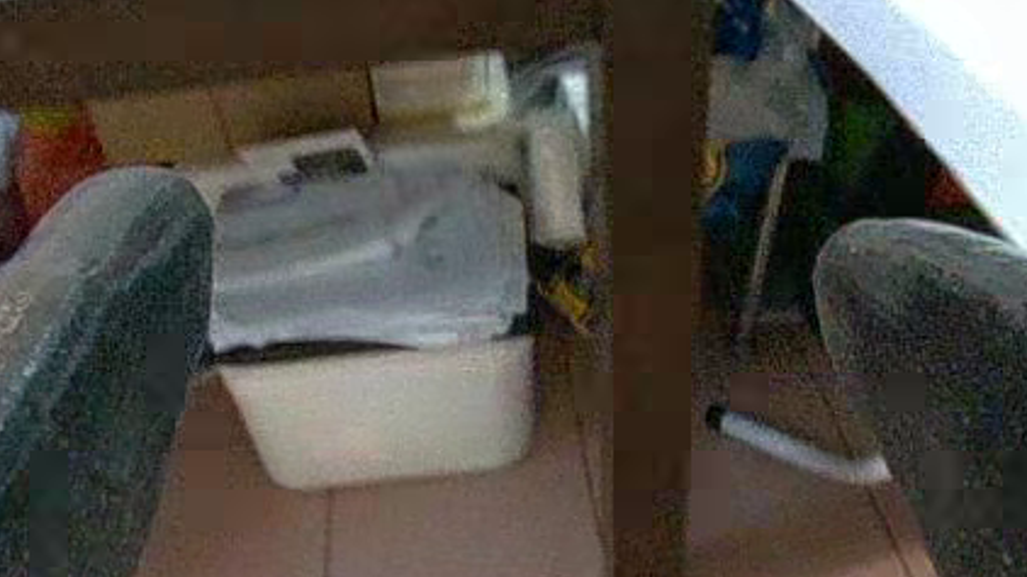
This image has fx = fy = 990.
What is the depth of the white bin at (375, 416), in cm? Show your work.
Physical size ~ 29.1 cm
Edges: (249, 428), (533, 402)
Apparent size = sqrt((533 - 249)**2 + (428 - 402)**2) = 285 px
Distance from the camera = focal length * physical size / apparent size = 990 * 29.1 / 285 = 101.1 cm
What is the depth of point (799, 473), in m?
1.034
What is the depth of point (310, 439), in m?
1.026
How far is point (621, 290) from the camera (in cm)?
66.6
